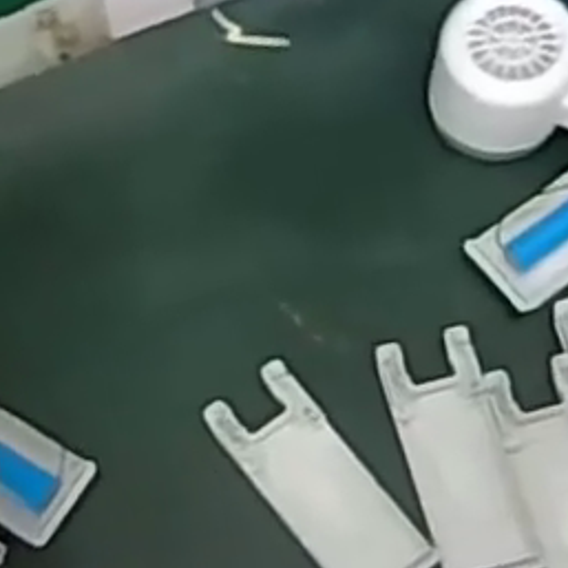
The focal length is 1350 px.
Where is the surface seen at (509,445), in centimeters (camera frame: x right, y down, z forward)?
(9.2, 6.6, 55.1)

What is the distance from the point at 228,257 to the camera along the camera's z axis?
0.584 meters

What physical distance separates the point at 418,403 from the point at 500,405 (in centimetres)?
3.3

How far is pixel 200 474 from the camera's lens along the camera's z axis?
53.8 centimetres

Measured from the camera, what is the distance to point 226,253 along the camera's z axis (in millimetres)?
586

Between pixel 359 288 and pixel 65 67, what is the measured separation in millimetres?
169

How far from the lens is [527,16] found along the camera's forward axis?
57.7 cm

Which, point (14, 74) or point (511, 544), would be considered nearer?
point (511, 544)

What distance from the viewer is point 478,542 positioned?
0.532 meters

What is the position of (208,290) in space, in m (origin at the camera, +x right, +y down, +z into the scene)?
(-0.032, 0.003, 0.577)

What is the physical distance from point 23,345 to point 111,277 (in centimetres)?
4.9

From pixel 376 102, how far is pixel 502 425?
17.0 cm

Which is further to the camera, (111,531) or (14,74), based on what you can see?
(14,74)

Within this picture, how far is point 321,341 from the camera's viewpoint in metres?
0.563

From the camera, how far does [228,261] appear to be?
584 millimetres

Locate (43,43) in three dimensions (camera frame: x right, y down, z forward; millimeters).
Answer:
(-111, -111, 631)

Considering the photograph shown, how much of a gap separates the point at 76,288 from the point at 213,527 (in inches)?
4.89

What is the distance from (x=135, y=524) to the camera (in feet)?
1.750

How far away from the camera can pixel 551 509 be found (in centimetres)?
54.0

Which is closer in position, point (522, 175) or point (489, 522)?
point (489, 522)

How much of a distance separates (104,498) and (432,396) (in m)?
0.141
